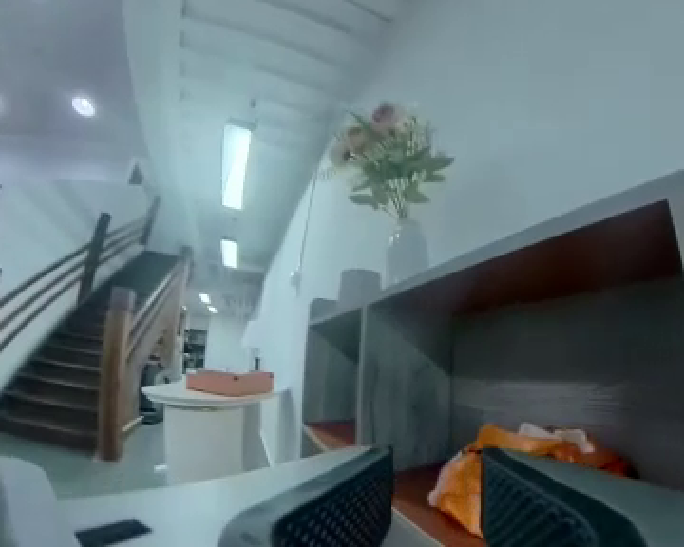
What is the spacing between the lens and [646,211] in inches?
3.28

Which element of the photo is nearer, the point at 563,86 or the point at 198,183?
the point at 563,86

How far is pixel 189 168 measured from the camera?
2.904m

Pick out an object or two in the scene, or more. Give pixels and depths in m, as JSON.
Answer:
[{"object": "pack", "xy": [536, 447], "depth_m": 0.147}]

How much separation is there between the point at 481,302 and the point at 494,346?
6.4 cm

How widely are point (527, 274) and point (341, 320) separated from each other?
0.337 meters

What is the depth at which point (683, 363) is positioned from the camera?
106 millimetres

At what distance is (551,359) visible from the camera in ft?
0.729

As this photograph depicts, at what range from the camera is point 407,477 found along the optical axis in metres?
0.283

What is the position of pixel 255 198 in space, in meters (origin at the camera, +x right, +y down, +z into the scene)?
(-0.983, -0.836, 3.345)

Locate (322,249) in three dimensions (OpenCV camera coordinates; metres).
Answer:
(-0.087, -0.102, 1.280)

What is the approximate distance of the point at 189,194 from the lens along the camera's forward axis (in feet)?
11.061

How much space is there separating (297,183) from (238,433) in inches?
97.14

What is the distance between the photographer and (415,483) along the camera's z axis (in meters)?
0.265

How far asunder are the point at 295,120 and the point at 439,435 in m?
2.380

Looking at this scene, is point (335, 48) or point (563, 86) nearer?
point (563, 86)

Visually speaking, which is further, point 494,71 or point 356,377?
point 356,377

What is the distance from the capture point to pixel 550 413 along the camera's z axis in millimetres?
209
